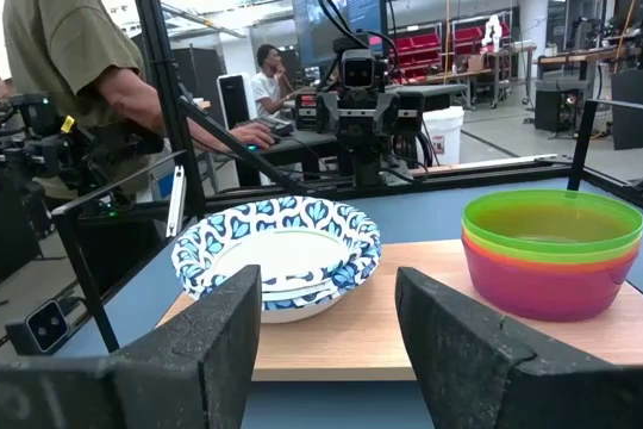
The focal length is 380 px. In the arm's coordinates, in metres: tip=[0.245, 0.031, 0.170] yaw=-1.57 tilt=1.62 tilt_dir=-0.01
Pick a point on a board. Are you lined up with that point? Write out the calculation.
Board: at (355, 328)
Spot straight below the gripper: below the image
Error right in the image ≈ 0.020 m
Error up in the image ≈ 0.166 m
Image right, in the arm's axes = (cos(yaw), sin(yaw)) = (cos(-1.57), sin(-1.57)) = (0.001, -1.000)
Image up, in the arm's axes = (-sin(yaw), cos(yaw)) = (1.000, 0.001)
Move = error right × image right + error up × image up = 0.020 × (0.001, -1.000) + 0.166 × (1.000, 0.001) = (0.166, -0.020) m
Target = tip + move = (0.245, 0.031) + (0.166, -0.020) = (0.411, 0.011) m
Distance to move = √(0.166² + (-0.020)²) = 0.167 m
Lined up (within 0.02 m)? 0.167 ≥ 0.02, so no
